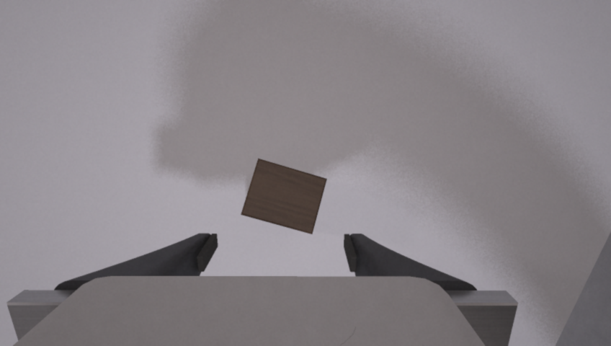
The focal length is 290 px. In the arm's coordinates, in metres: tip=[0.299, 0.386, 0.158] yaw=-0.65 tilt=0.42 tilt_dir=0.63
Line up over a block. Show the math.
Block: at (284, 196)
Where the gripper would land: (276, 230)
Gap right in the picture ≈ 0.002 m
Gap up in the picture ≈ 0.020 m
Picture right, in the arm's axes = (cos(yaw), sin(yaw)) = (cos(-0.65), sin(-0.65)) = (0.796, -0.605)
Picture up, in the arm's axes = (-sin(yaw), cos(yaw)) = (0.605, 0.796)
Move = gap right * picture right + gap up * picture up = 0.002 * (0.796, -0.605) + 0.020 * (0.605, 0.796) = (0.014, 0.015) m
New position = tip + move = (0.299, 0.386) + (0.014, 0.015) = (0.313, 0.401) m
Distance to move = sqrt(0.014^2 + 0.015^2) = 0.021 m
Lined up before the move (within 0.02 m)? 0.021 >= 0.02, so no
